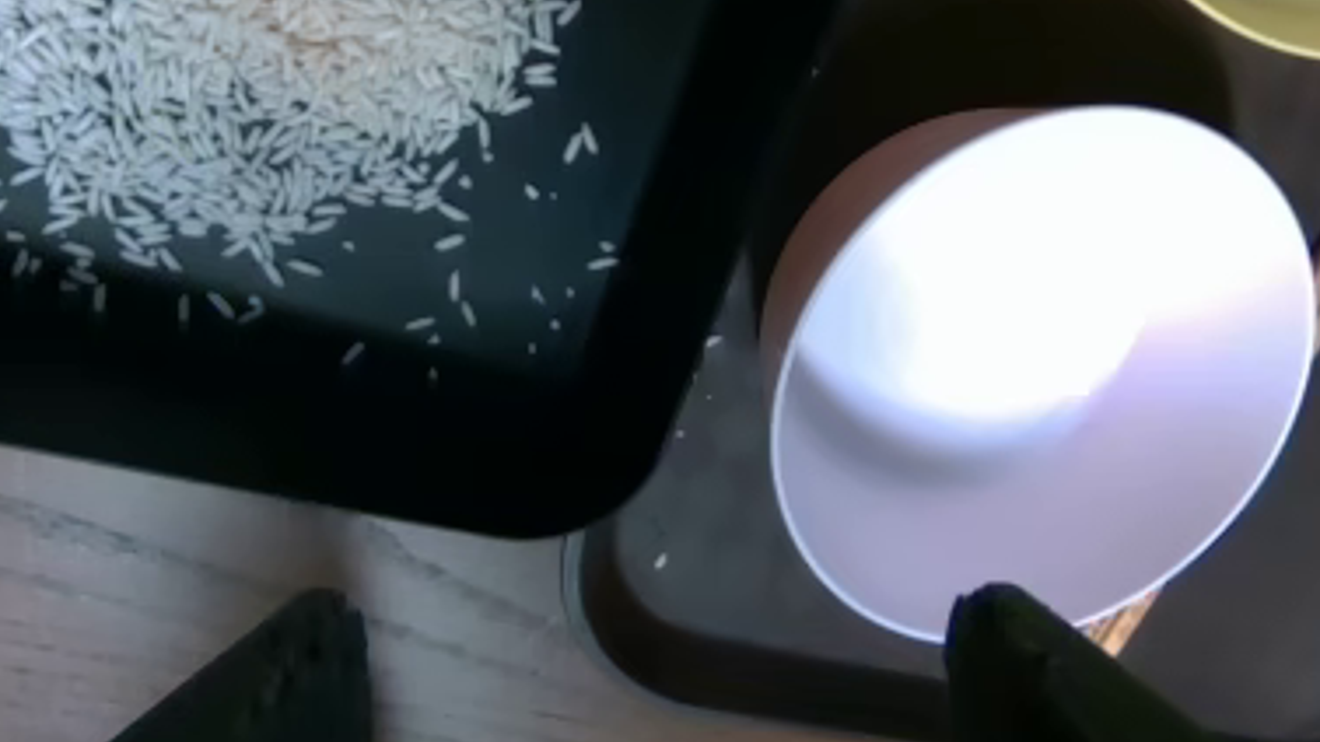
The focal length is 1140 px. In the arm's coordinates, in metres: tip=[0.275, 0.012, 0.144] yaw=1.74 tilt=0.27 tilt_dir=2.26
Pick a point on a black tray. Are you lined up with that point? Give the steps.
Black tray: at (488, 432)
Spot straight below the gripper: (477, 176)
Error right in the image ≈ -0.001 m
Error up in the image ≈ -0.057 m
Image right, in the arm's axes = (cos(yaw), sin(yaw)) = (cos(1.74), sin(1.74)) = (-0.168, 0.986)
Image up, in the arm's axes = (-sin(yaw), cos(yaw)) = (-0.986, -0.168)
Move = error right × image right + error up × image up = -0.001 × (-0.168, 0.986) + (-0.057) × (-0.986, -0.168) = (0.056, 0.009) m
New position = tip + move = (0.275, 0.012) + (0.056, 0.009) = (0.331, 0.021) m
Distance to move = √(0.056² + 0.009²) = 0.057 m
Lined up (within 0.02 m)? 0.057 ≥ 0.02, so no
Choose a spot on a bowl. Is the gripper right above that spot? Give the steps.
Bowl: at (1041, 323)
Spot straight below the gripper: (477, 176)
Error right in the image ≈ 0.132 m
Error up in the image ≈ -0.043 m
Image right, in the arm's axes = (cos(yaw), sin(yaw)) = (cos(1.74), sin(1.74)) = (-0.168, 0.986)
Image up, in the arm's axes = (-sin(yaw), cos(yaw)) = (-0.986, -0.168)
Move = error right × image right + error up × image up = 0.132 × (-0.168, 0.986) + (-0.043) × (-0.986, -0.168) = (0.020, 0.137) m
New position = tip + move = (0.275, 0.012) + (0.020, 0.137) = (0.295, 0.149) m
Distance to move = √(0.020² + 0.137²) = 0.138 m
Lined up (within 0.02 m)? 0.138 ≥ 0.02, so no
